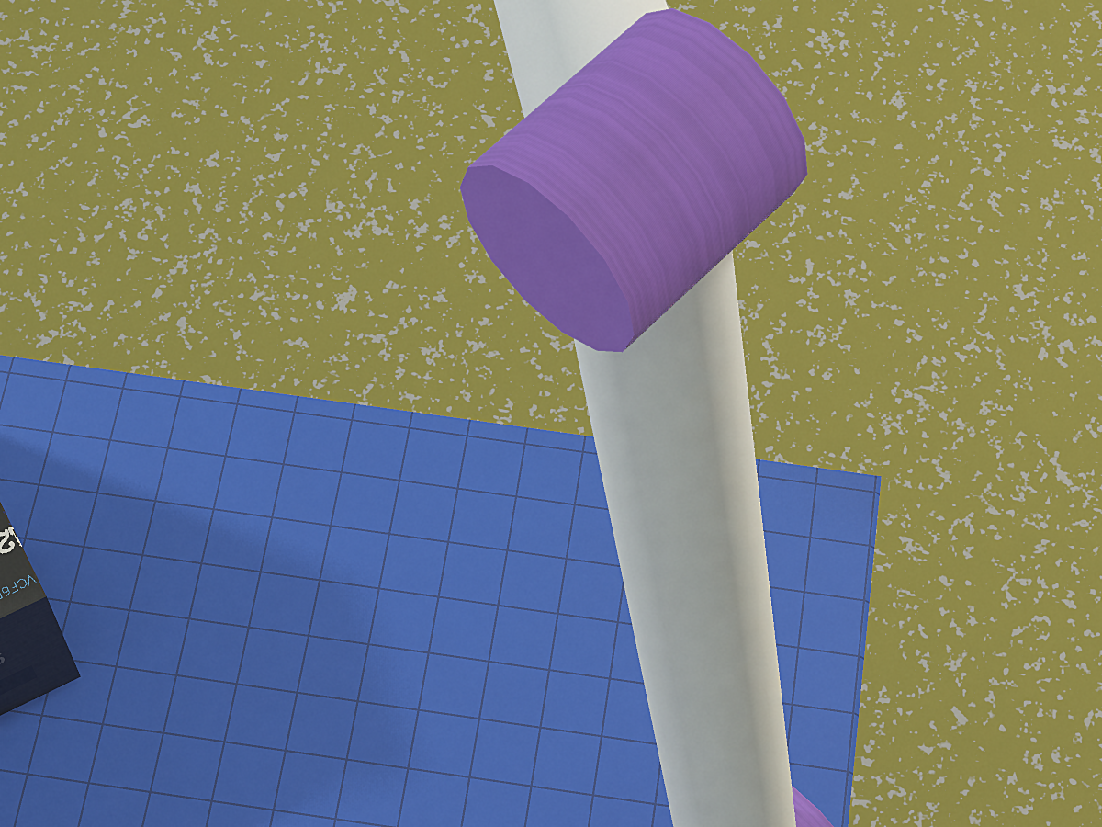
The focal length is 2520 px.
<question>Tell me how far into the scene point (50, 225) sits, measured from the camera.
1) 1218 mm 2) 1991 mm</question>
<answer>2</answer>
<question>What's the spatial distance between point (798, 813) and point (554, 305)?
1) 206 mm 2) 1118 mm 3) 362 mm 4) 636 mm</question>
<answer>3</answer>
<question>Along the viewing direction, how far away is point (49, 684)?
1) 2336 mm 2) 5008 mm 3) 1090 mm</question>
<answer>3</answer>
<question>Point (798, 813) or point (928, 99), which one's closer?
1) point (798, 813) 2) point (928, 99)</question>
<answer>1</answer>
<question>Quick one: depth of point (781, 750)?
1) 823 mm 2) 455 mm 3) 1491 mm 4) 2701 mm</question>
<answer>1</answer>
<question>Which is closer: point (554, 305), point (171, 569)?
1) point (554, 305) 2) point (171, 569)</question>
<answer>1</answer>
